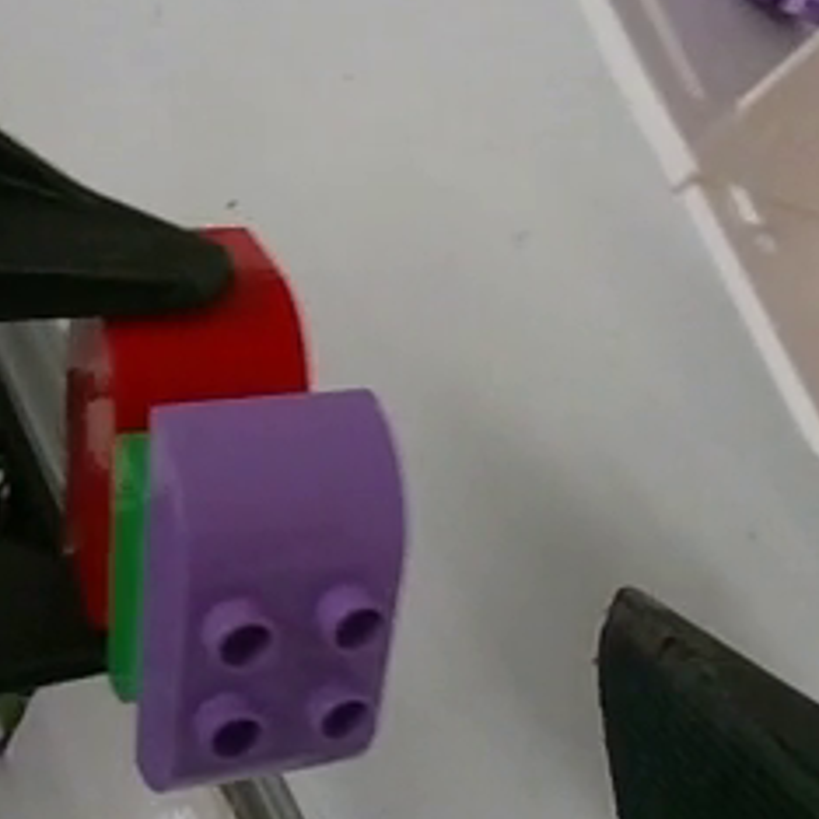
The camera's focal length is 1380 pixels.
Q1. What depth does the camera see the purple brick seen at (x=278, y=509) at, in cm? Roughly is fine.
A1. about 18 centimeters

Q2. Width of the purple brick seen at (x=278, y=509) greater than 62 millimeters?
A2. no

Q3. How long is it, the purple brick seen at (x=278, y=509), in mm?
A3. about 54 millimeters

